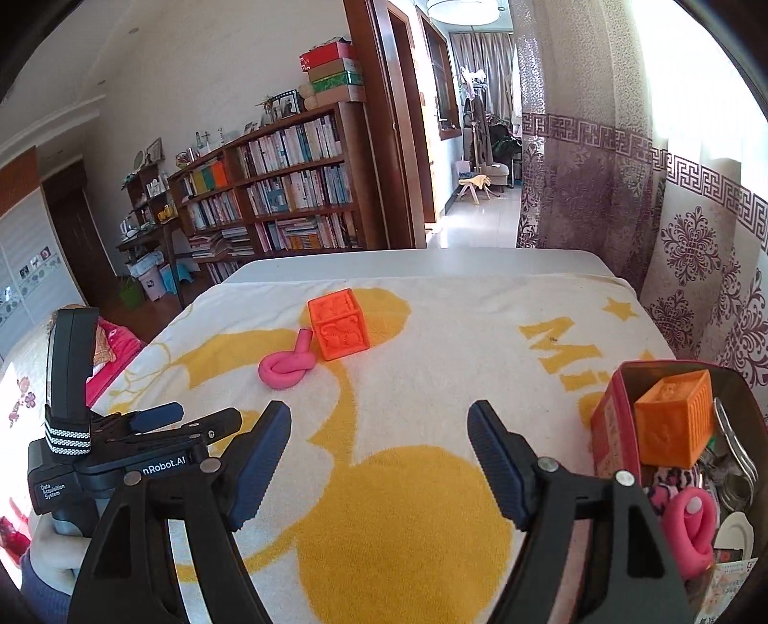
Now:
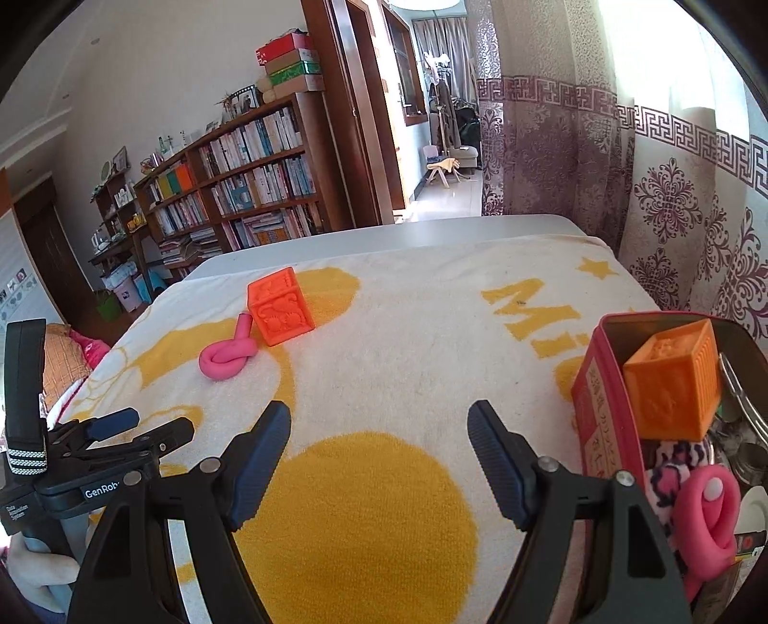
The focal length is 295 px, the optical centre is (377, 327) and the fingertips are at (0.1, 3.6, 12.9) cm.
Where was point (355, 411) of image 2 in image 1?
[412, 426]
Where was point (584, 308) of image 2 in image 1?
[607, 348]
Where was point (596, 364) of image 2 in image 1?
[613, 401]
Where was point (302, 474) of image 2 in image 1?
[365, 479]
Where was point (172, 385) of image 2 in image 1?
[225, 388]
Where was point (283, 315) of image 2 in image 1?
[344, 334]
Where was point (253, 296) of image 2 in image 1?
[315, 314]
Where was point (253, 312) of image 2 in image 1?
[316, 329]
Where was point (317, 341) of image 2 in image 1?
[373, 359]
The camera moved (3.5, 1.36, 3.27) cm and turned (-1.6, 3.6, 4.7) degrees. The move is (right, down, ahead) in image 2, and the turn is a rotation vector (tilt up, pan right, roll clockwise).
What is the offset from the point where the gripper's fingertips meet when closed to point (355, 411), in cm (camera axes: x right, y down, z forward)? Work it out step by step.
Same point in image 1: (412, 426)
Lens distortion: small
Without the rotation = (412, 426) rotated by (1.6, -3.6, -4.7) degrees = (401, 414)
Disparity in x = 401 − 355 = 46 px
Pixels from centre = 401 − 377 = 24 px
Depth = (focal length × move right − pixels from centre × move ahead) ÷ disparity = (295 × 3.5 − 24 × 3.27) ÷ 46 = (1032.5 − 78.48) ÷ 46 = 954.02 ÷ 46 = 20.7 cm
Right of the camera = (x − centre x) × depth ÷ focal length = (355 − 377) × 20.7 ÷ 295 = -1.5 cm
Down from the camera = (y − centre y) × depth ÷ focal length = (411 − 327) × 20.7 ÷ 295 = 5.9 cm
Offset = (right, down, depth) − fingertips = (-1.5, 5.9, 20.7) − (0.1, 3.6, 12.9) = (-1.6, 2.3, 7.8) cm
Between the fingers? no
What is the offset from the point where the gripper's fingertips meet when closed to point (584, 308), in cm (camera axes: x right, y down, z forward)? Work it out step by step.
Same point in image 1: (607, 348)
Lens distortion: too large to triangulate
Depth by eye ≈ 22.9 cm
Right of the camera ≈ 19.6 cm
Down from the camera ≈ -1.8 cm
Offset = (right, down, depth) − fingertips = (19.6, -1.8, 22.9) − (0.1, 3.6, 12.9) = (19.5, -5.4, 10.0) cm
Between the fingers? no
